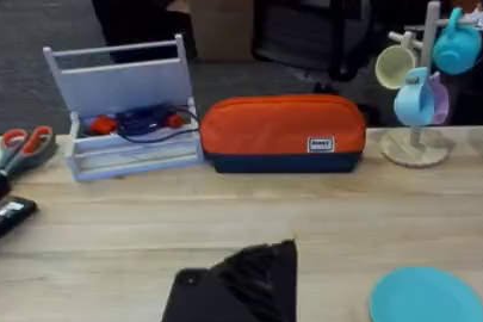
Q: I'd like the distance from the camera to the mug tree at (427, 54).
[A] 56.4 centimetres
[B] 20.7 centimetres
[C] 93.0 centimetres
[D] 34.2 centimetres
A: A
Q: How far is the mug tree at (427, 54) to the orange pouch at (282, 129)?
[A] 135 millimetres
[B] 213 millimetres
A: B
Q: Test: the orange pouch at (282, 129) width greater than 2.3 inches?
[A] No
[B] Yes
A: B
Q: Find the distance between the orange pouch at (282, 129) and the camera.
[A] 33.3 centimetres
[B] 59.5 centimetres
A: B
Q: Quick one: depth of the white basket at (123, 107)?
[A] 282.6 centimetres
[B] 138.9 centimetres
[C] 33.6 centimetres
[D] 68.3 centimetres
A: D
